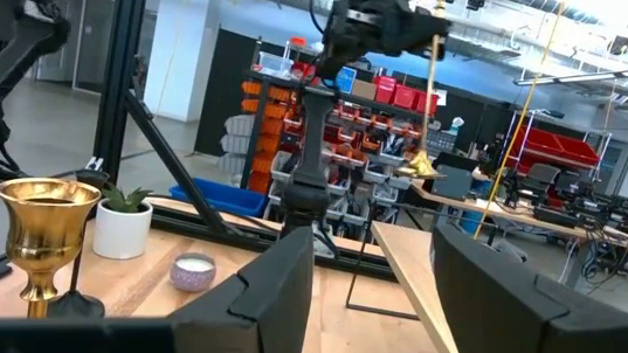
Operator: Estimate, in the real 3D scene, the distance from pixel <578, 62> to pixel <625, 228>. Report lengths in feet.
Robot: 8.6
Operator: Along the viewing direction, how far away is pixel <578, 62>? Report lengths in feet.
Robot: 14.4
Operator: Give me the depth of pixel <183, 75>. Report lengths in feet.
Robot: 16.6
Operator: Which would the camera see as farther away: pixel <409, 249> or pixel <625, 228>?
Robot: pixel <625, 228>
